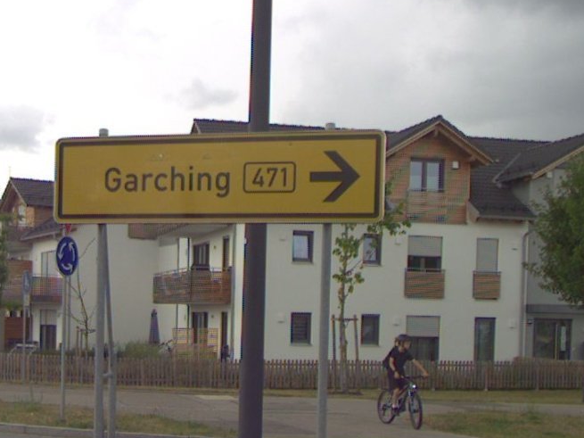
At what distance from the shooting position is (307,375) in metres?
28.6

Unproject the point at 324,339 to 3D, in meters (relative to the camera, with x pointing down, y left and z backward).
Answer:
(4.26, -1.12, -33.27)

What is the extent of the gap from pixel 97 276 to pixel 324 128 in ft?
128

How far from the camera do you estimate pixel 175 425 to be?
12127 millimetres

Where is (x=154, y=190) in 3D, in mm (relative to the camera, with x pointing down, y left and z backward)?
(-153, 731, -4718)

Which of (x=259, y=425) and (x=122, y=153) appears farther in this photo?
(x=259, y=425)

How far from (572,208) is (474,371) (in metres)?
11.8

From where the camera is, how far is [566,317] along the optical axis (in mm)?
37264

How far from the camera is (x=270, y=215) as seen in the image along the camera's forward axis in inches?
186

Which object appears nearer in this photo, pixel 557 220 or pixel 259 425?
pixel 259 425

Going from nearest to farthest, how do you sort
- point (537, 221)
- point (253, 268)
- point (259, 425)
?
point (259, 425) < point (537, 221) < point (253, 268)

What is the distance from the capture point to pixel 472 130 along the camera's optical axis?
4763 millimetres

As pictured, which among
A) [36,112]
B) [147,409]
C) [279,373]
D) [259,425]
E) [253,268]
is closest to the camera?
[36,112]

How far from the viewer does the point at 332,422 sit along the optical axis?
14943mm

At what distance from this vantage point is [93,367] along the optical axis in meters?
26.4

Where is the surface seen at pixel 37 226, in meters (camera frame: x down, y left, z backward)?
(0.02, 1.37, -4.64)

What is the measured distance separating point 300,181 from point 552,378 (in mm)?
29533

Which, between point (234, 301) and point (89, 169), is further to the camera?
point (234, 301)

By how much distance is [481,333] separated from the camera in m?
36.2

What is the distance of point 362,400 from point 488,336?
16.5 m

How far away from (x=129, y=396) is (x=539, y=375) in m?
17.6

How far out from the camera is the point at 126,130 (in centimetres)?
496

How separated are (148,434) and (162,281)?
3206 centimetres
